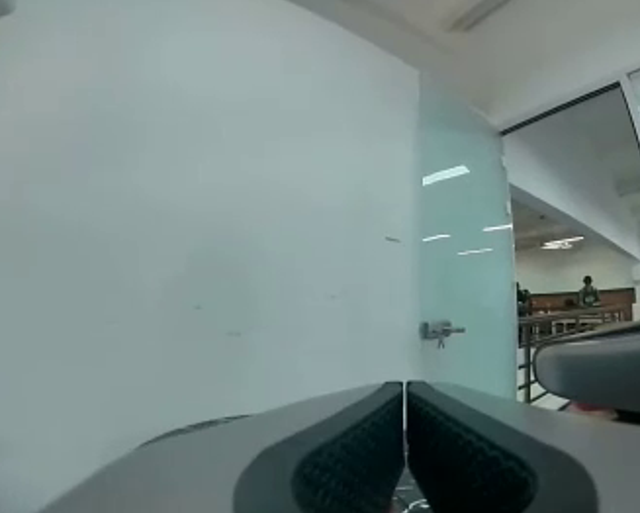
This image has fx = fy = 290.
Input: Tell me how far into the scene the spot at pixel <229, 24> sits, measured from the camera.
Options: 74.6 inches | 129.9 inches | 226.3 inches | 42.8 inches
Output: 42.8 inches
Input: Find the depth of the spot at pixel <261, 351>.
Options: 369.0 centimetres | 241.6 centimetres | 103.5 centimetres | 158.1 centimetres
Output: 103.5 centimetres
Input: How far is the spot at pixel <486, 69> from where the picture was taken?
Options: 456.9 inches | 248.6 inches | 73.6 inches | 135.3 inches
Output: 73.6 inches
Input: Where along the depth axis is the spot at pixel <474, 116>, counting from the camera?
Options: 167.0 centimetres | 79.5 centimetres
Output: 167.0 centimetres
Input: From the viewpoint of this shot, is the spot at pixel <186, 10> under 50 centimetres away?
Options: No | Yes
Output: No
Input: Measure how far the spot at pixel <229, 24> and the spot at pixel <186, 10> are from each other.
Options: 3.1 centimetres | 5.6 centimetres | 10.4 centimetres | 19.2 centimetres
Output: 19.2 centimetres
